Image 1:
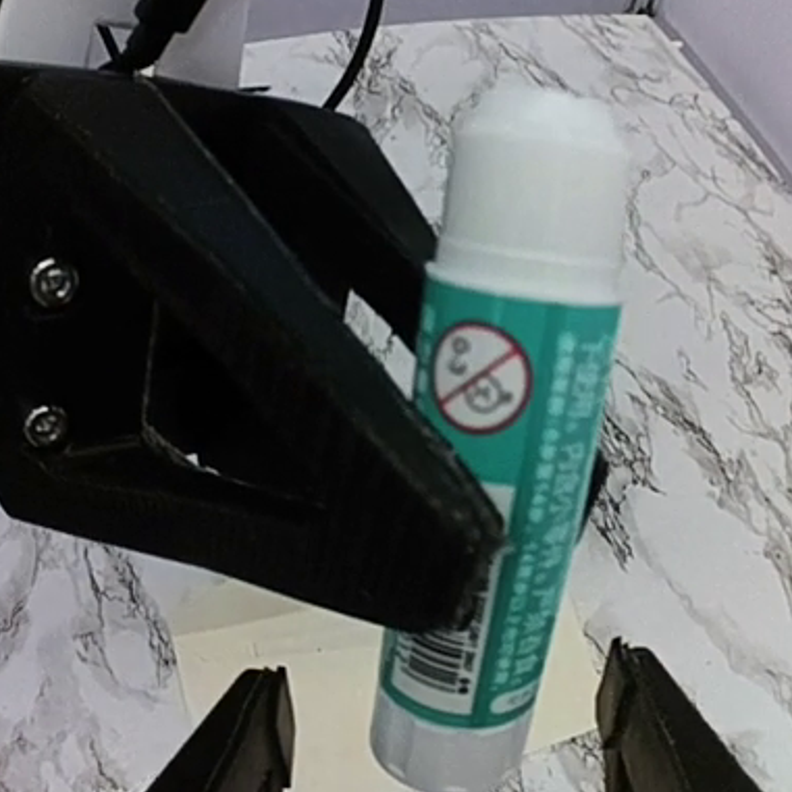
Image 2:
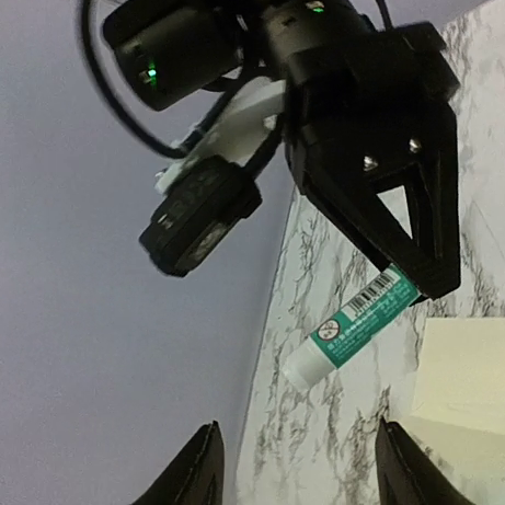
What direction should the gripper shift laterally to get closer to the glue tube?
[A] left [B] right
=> [B]
